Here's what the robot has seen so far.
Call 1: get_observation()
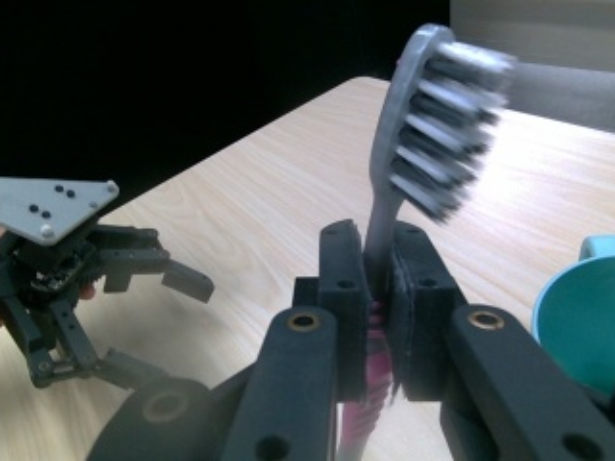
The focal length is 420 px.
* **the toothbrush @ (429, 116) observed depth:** 3.0in.
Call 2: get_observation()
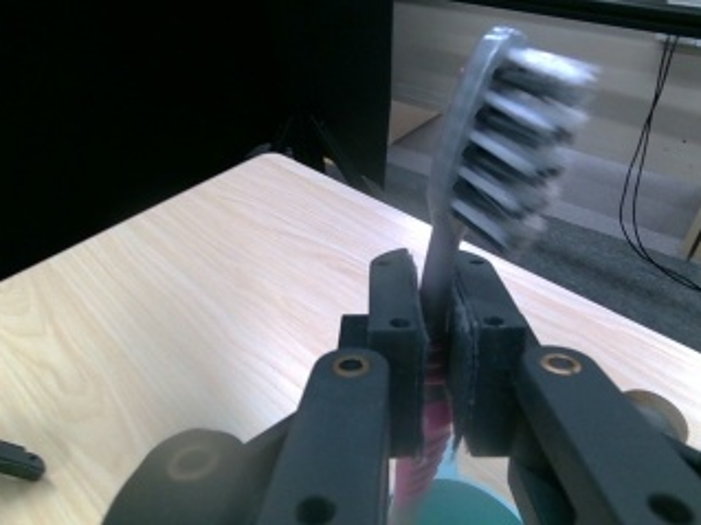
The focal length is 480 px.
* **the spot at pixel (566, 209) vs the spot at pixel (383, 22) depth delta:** 10.2in.
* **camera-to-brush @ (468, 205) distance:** 3.2in.
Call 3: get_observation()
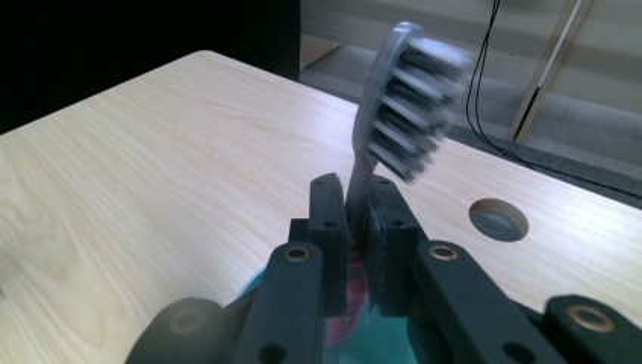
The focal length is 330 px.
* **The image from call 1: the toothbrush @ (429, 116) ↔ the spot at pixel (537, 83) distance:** 70.8in.
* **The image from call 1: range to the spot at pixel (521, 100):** 64.6in.
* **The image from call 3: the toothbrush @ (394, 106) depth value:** 3.0in.
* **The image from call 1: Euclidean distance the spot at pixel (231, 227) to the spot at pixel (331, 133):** 7.5in.
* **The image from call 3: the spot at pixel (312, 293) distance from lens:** 2.4in.
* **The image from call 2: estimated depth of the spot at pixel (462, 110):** 3.1in.
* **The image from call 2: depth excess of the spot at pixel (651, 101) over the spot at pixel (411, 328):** 43.1in.
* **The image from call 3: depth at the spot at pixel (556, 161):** 50.2in.
